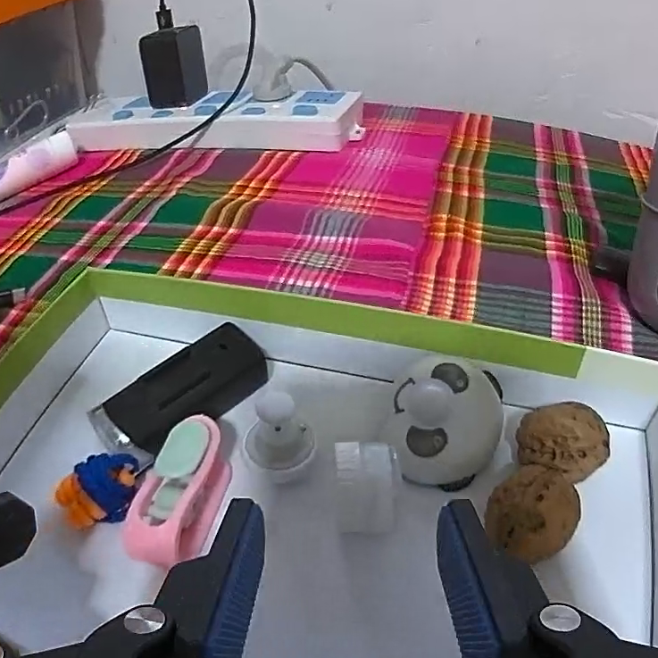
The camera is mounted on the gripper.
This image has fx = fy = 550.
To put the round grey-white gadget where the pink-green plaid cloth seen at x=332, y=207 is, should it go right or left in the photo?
left
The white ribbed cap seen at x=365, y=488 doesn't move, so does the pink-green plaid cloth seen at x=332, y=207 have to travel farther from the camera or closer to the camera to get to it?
closer
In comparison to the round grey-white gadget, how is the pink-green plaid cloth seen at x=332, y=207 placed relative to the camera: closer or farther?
farther
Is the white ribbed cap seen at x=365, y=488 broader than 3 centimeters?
no
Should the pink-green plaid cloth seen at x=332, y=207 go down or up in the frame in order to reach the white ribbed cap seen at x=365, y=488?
down
